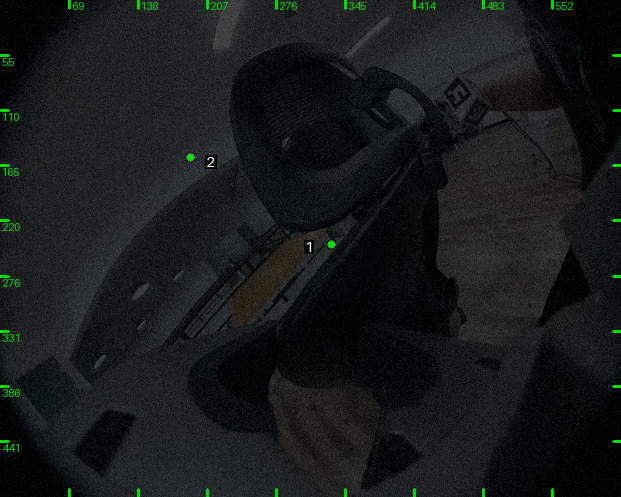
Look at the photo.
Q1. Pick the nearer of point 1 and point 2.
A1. Point 1

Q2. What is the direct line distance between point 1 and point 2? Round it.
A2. 2.3 m

